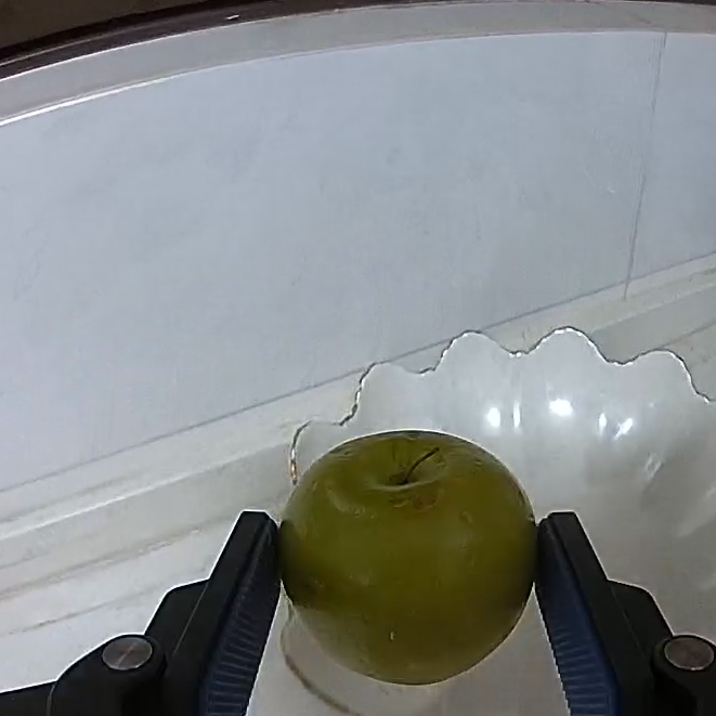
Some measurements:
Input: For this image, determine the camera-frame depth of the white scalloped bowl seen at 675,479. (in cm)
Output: 36.2 cm.
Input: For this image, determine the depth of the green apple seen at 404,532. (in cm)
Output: 10.1 cm.
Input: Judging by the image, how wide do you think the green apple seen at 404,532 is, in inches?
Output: 1.7 in.
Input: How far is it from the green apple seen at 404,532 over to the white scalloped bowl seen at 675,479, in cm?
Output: 30.9 cm.
